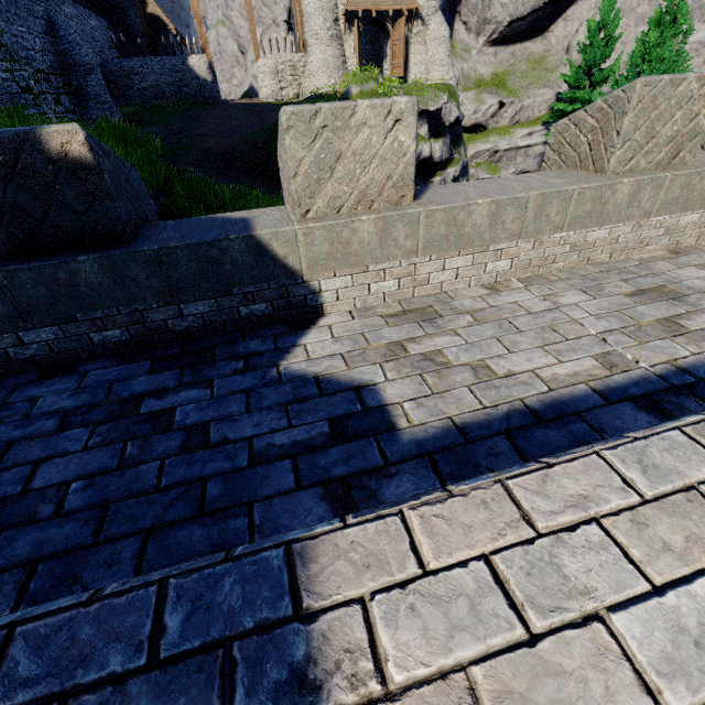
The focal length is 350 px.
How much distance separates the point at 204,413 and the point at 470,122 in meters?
39.3

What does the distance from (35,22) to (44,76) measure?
119 inches

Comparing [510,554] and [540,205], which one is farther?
[540,205]

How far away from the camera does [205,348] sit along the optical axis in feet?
12.5

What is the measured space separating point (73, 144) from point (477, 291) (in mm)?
4301

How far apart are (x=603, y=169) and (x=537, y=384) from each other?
134 inches

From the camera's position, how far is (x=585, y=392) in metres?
2.94

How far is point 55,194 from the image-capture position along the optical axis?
3111 mm

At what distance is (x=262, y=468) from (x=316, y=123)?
3.10m

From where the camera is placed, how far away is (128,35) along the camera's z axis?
3166 cm

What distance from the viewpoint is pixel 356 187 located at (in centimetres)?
374

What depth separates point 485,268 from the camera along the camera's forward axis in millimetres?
4438

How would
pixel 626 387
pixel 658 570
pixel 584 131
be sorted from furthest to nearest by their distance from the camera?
1. pixel 584 131
2. pixel 626 387
3. pixel 658 570

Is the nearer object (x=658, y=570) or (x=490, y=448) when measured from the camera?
(x=658, y=570)

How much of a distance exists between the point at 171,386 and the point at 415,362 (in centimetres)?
233

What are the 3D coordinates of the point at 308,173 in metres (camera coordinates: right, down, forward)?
(-0.44, -1.80, 3.54)

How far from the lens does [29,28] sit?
17188 mm

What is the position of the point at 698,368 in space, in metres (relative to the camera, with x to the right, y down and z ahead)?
(3.03, 0.14, 3.09)

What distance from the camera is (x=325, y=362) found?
3.44 metres

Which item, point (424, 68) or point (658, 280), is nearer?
point (658, 280)

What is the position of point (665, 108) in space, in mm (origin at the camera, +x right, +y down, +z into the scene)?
(3681, -2866, 4141)

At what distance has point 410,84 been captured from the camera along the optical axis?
2223 centimetres

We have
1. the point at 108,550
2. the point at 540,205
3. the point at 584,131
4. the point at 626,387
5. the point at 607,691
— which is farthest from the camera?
the point at 584,131
